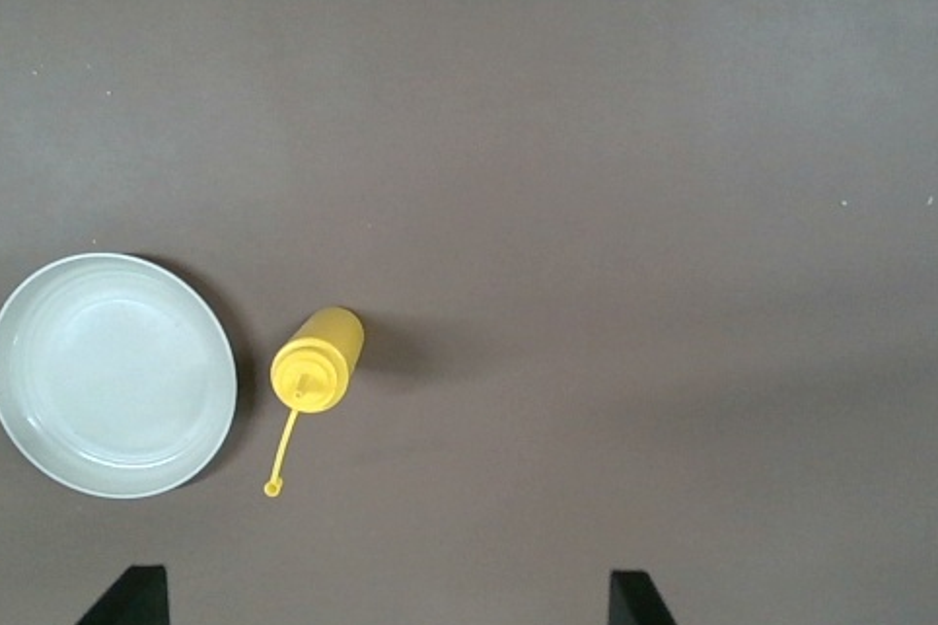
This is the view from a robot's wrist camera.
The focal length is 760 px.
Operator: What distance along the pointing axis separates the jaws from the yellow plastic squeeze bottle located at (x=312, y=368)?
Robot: 289 mm.
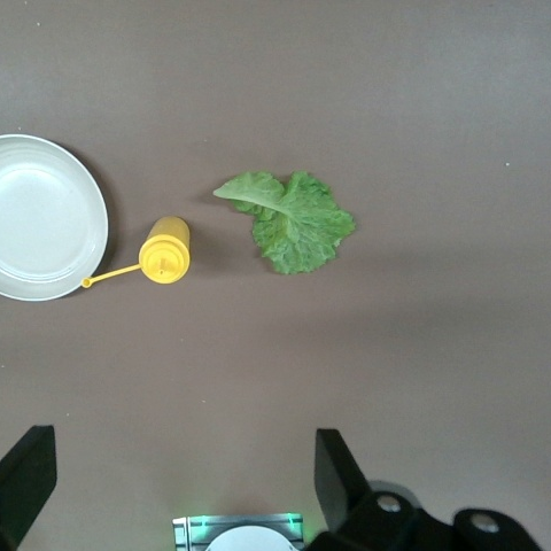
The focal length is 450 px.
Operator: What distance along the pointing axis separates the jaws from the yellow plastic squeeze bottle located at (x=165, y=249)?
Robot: 253 mm.
